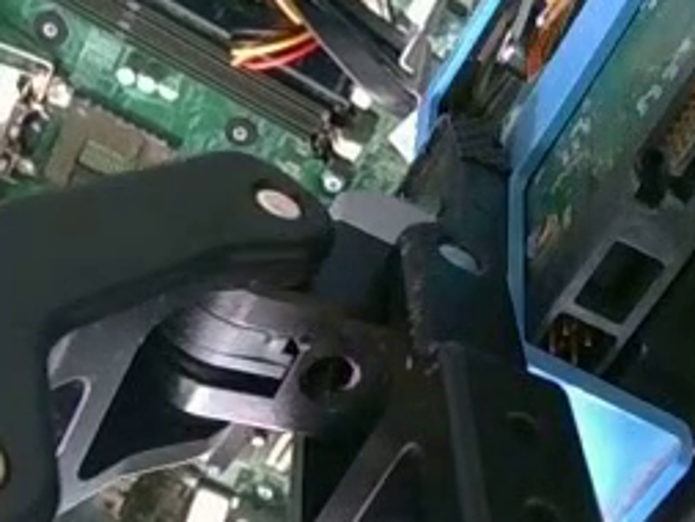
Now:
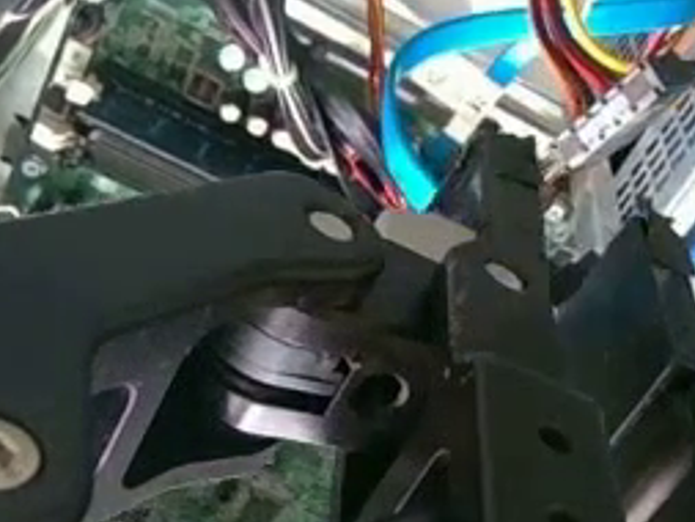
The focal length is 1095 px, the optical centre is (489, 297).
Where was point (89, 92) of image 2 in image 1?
out of view
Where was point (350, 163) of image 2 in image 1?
out of view
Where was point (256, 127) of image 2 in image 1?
out of view
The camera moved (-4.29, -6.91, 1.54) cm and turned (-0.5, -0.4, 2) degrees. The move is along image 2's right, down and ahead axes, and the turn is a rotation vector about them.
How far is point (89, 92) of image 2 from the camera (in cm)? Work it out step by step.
Same point in image 1: out of view, so can't triangulate
Depth ≈ 32.3 cm
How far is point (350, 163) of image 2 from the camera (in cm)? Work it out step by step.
Same point in image 1: out of view, so can't triangulate
Depth ≈ 29.9 cm
